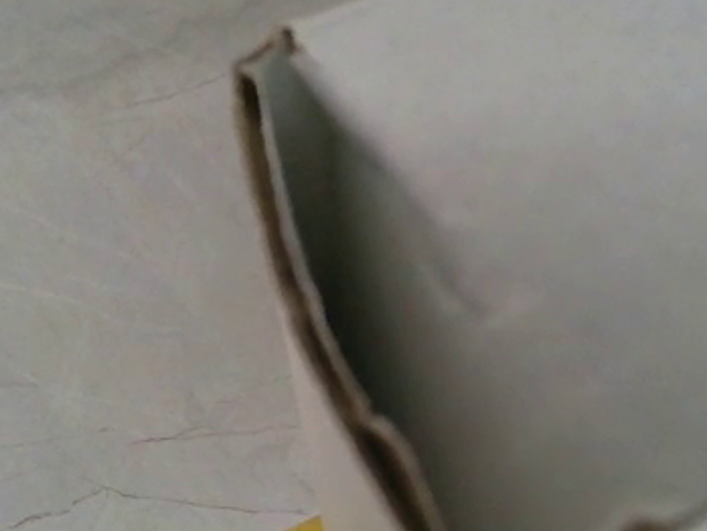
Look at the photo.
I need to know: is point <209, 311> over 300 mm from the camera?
No
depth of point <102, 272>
230 mm
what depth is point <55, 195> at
227 mm
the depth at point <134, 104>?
228 mm
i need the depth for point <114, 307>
231 mm
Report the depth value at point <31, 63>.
224 mm
